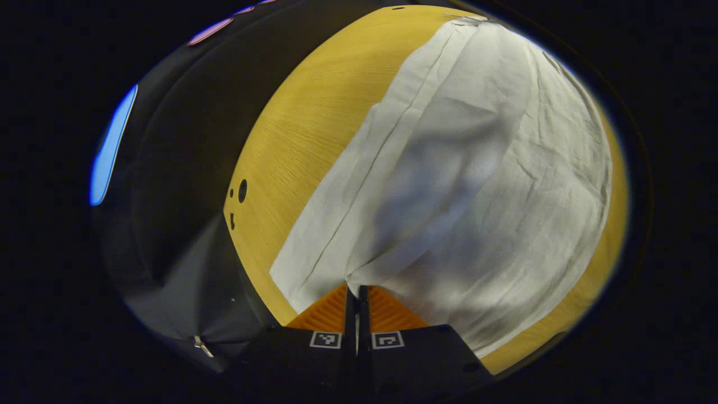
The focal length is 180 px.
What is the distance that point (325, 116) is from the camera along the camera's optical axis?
0.209 meters

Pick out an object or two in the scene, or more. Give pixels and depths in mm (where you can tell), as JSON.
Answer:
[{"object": "black booth wall", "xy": [184, 140]}, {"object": "yellow wooden table", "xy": [303, 123], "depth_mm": 239}]

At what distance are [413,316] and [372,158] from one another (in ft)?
0.450

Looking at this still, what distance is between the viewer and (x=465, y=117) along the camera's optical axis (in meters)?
0.107

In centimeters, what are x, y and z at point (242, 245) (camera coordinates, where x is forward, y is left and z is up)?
(30.7, 24.3, -9.6)

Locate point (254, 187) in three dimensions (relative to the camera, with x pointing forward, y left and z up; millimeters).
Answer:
(301, 201, 37)

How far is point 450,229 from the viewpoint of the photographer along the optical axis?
0.351ft

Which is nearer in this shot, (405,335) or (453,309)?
(405,335)

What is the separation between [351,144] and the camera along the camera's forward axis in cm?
16.9

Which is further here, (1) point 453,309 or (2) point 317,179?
(2) point 317,179

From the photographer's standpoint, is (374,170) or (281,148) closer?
(374,170)

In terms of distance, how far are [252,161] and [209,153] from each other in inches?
5.46

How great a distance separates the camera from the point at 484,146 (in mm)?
97

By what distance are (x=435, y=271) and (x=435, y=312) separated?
3.6 centimetres

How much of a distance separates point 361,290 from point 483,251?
0.298 feet

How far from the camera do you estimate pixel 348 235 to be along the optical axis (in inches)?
5.89

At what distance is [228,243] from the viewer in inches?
18.29

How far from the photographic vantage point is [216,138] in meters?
0.302
